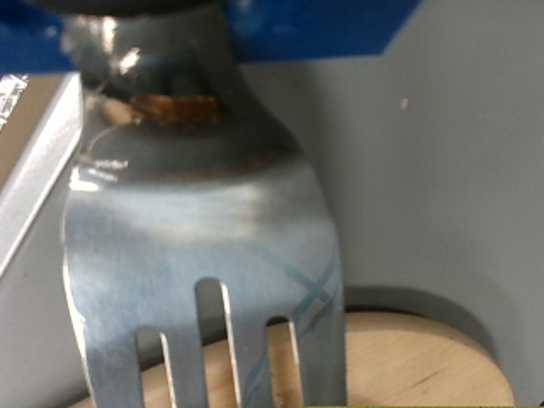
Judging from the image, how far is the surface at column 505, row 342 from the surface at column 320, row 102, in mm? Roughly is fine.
104

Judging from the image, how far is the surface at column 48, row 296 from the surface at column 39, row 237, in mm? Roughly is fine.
16

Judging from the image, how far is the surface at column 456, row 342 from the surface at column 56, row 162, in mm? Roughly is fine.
108

